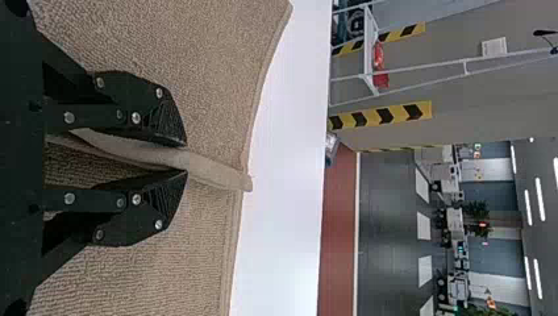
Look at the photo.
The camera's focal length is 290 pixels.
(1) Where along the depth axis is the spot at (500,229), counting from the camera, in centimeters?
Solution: The spot at (500,229) is at a depth of 1082.8 cm.
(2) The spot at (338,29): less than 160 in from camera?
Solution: Yes
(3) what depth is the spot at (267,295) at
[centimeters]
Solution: The range from the camera to the spot at (267,295) is 29.4 cm.
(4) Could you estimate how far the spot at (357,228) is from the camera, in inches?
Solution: The spot at (357,228) has a depth from the camera of 115.0 in.
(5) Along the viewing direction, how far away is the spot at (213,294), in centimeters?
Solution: In camera coordinates, the spot at (213,294) has a depth of 22.8 cm.
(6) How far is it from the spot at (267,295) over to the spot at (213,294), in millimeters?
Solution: Between the spot at (267,295) and the spot at (213,294), the distance is 83 mm.
